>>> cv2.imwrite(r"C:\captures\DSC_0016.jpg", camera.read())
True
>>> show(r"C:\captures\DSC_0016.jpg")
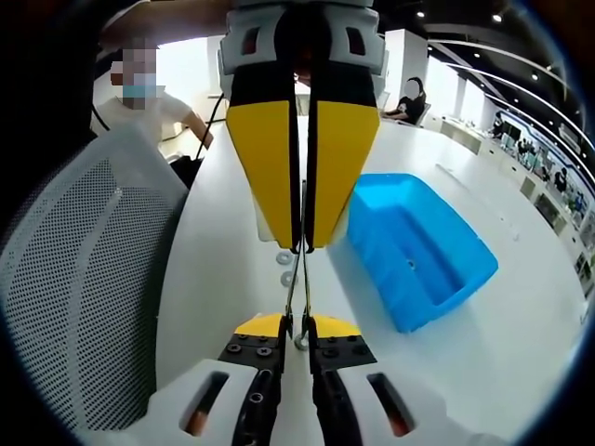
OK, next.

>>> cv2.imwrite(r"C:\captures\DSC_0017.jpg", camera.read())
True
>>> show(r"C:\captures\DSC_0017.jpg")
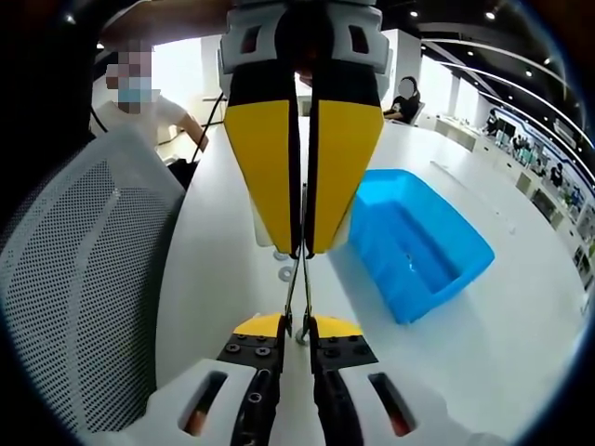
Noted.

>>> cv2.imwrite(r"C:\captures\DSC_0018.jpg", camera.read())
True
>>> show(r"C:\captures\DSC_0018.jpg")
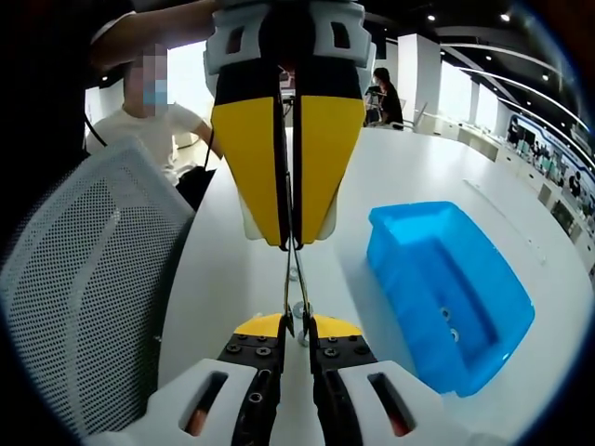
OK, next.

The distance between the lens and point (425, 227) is 18 centimetres.
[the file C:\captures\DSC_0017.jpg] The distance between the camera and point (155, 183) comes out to 23 centimetres.
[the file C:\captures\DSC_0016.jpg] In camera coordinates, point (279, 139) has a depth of 6 centimetres.
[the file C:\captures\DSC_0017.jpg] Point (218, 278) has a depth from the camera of 17 centimetres.
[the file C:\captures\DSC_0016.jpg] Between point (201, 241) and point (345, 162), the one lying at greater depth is point (201, 241).
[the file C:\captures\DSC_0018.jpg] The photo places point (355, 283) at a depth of 17 centimetres.
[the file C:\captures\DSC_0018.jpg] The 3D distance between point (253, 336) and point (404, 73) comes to 459 centimetres.
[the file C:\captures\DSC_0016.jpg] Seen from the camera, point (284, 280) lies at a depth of 17 centimetres.
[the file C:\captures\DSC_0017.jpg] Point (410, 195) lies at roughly 23 centimetres from the camera.
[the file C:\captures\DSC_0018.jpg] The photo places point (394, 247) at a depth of 13 centimetres.
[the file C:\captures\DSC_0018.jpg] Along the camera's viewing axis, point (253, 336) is 8 centimetres out.
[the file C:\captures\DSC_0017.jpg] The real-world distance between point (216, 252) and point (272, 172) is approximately 15 centimetres.
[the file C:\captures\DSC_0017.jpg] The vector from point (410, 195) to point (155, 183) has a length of 36 centimetres.
